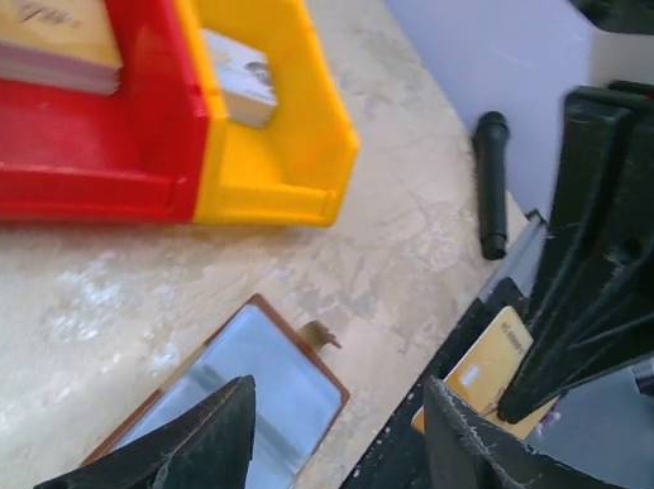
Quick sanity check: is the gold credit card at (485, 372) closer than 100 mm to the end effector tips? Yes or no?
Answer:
yes
